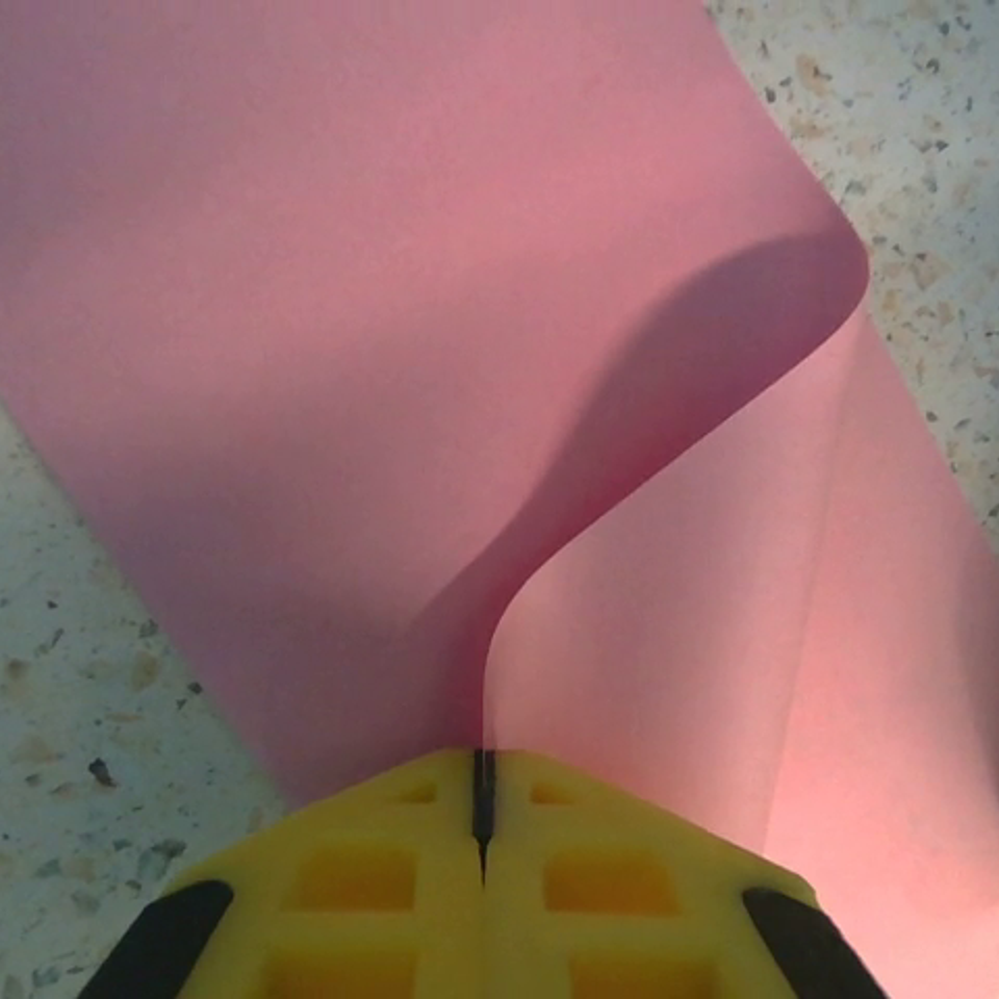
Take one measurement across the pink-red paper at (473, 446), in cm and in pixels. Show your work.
True size ≈ 9.8 cm
Opposite edges: (182, 648), (829, 201)
Apparent size = √((829 − 182)² + (648 − 201)²) = 786 px
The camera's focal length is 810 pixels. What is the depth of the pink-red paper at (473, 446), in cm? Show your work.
Distance = focal length × true size / apparent size = 810 × 9.8 / 786 = 10.1 cm
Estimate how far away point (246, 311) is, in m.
0.092
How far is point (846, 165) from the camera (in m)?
0.105
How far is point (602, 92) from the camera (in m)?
0.098
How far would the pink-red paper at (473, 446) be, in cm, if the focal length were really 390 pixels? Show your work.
Distance = focal length × true size / apparent size = 390 × 9.8 / 786 = 4.9 cm
